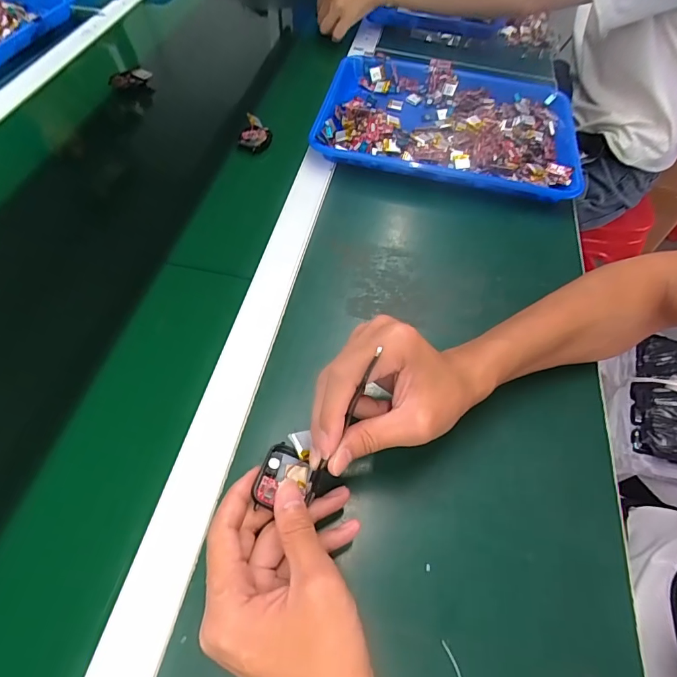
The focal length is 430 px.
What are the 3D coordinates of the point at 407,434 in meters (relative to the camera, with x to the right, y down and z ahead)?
(0.043, 0.060, 0.268)

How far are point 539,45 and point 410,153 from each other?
43.8cm

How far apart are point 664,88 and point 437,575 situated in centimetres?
85.2

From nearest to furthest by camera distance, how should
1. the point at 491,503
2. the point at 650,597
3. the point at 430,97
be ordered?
the point at 491,503, the point at 650,597, the point at 430,97

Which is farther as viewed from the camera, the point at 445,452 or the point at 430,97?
the point at 430,97

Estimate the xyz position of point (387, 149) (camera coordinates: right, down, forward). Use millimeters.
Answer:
(60, -231, 521)

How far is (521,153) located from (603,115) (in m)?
0.381

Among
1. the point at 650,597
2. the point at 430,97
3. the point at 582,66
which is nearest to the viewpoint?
the point at 650,597

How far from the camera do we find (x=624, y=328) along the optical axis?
1.189 feet

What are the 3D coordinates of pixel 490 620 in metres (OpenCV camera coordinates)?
(0.099, 0.185, 0.279)

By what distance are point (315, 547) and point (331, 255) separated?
29.4 cm

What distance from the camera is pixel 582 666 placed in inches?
10.56

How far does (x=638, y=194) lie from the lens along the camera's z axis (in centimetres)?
85.0

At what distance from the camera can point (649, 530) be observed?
427 millimetres

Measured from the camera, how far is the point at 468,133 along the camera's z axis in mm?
530

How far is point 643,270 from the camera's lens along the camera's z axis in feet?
1.212

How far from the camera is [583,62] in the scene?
793mm

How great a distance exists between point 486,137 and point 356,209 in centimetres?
18.5

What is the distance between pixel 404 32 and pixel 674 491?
2.904ft

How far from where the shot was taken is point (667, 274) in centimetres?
36.3

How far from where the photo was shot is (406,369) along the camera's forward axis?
272mm

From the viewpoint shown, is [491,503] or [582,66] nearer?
[491,503]

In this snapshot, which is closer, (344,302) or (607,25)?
(344,302)
